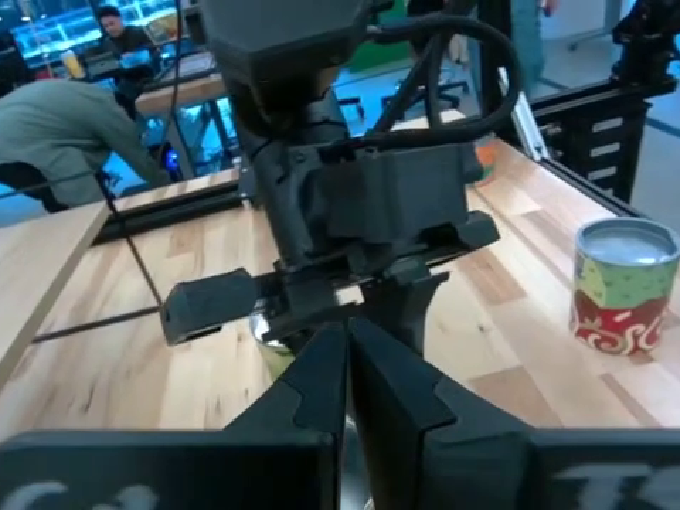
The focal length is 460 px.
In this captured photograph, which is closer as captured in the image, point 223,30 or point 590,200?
point 223,30

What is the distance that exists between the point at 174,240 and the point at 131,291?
0.414 feet

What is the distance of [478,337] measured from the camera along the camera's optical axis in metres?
0.410

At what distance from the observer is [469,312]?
0.440m

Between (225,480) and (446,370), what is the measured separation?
1.225ft

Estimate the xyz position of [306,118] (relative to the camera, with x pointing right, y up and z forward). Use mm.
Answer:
(-17, 68, 230)

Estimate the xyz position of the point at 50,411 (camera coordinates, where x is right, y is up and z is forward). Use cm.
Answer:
(-28.6, -15.5, 42.5)

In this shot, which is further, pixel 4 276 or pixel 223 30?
pixel 4 276

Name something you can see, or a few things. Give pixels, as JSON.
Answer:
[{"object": "person", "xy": [55, 128]}]

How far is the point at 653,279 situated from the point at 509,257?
0.568 ft

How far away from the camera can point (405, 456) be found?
66mm

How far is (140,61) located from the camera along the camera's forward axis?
11.336ft

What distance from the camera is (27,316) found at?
29.6 centimetres

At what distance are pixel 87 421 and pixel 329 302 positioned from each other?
33.1cm

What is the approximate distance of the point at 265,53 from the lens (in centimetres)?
16.6

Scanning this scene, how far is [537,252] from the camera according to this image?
0.495 meters

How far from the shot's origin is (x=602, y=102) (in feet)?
2.477

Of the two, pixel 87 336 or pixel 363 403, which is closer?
pixel 363 403
